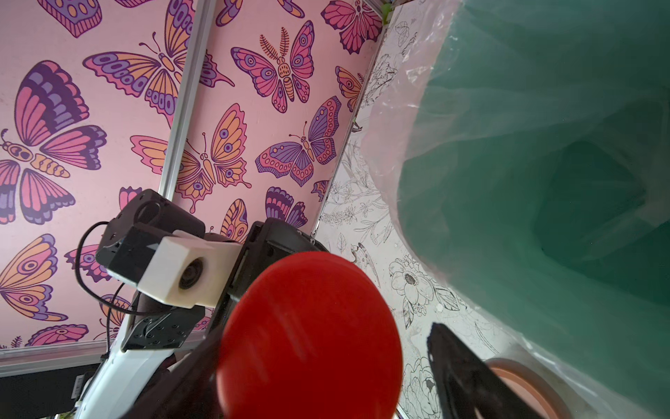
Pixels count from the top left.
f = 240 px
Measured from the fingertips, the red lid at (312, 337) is 2 centimeters away.
